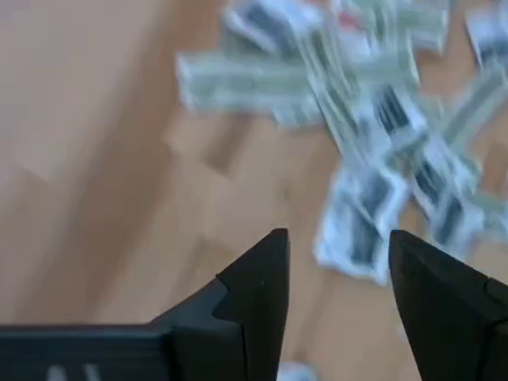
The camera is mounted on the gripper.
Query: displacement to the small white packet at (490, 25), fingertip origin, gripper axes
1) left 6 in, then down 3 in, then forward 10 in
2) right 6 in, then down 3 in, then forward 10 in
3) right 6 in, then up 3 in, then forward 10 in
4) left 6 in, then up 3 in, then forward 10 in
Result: 3
